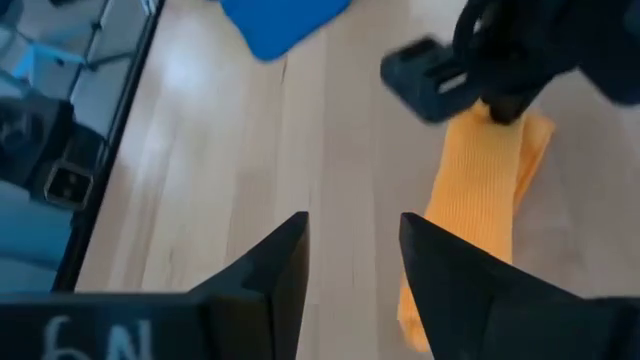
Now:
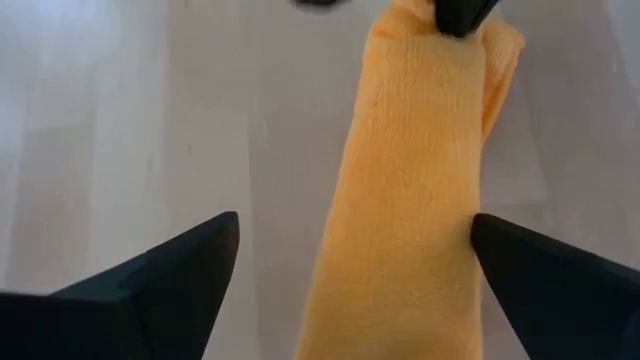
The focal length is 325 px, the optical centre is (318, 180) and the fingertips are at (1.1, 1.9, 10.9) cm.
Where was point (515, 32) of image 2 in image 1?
[548, 121]
